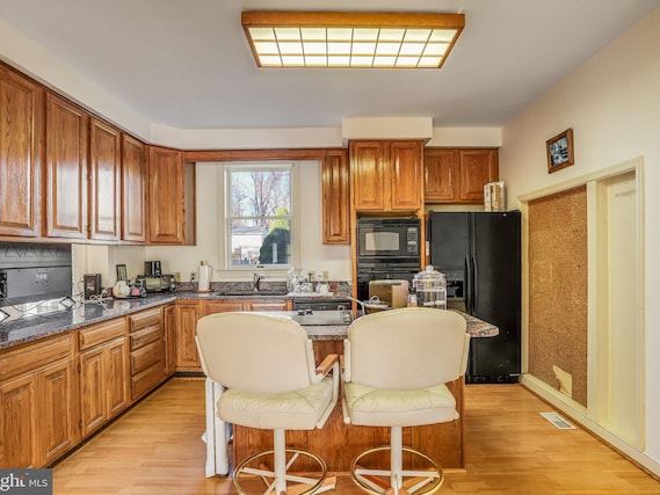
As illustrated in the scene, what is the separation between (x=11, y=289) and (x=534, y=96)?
4465 mm

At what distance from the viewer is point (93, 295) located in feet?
11.6

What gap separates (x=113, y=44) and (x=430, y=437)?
326 cm

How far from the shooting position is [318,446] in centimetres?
220

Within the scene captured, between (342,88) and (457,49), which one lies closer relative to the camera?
(457,49)

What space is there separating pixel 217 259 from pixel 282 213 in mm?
977

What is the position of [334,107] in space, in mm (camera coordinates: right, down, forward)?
(49, -1353, 3526)

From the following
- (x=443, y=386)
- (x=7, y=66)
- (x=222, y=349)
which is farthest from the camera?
(x=7, y=66)

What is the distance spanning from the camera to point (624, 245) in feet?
8.36

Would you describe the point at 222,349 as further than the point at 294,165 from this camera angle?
No

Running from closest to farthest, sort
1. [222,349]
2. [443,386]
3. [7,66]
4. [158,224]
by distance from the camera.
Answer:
[222,349]
[443,386]
[7,66]
[158,224]

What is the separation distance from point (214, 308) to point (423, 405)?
2.90 metres

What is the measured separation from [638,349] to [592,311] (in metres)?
0.50

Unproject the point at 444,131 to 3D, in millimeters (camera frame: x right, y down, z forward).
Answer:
(1317, -1327, 4137)

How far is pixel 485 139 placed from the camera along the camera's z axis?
163 inches

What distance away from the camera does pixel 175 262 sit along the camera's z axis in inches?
180

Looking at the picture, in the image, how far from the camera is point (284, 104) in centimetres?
348

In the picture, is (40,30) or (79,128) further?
(79,128)

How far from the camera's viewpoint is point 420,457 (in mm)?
2200

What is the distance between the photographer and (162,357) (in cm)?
378

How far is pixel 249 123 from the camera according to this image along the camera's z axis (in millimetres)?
4019

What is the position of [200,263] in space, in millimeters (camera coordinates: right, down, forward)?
(-1587, 198, 4551)

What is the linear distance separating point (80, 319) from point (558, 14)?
12.0 ft
